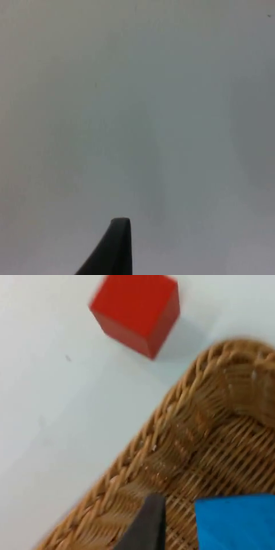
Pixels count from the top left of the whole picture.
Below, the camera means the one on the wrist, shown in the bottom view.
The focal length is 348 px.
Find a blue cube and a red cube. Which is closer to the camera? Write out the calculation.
Blue cube: pixel (240, 521), depth ≈ 21.0 cm
Red cube: pixel (135, 313), depth ≈ 24.7 cm
Comparison: 21.0 < 24.7
Closer to the camera: blue cube
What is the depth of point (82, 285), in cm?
30.4
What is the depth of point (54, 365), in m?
0.298
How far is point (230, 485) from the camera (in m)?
0.265
